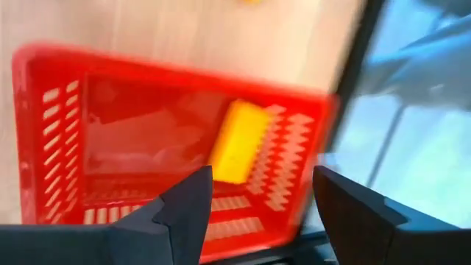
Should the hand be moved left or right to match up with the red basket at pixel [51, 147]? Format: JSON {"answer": "left"}
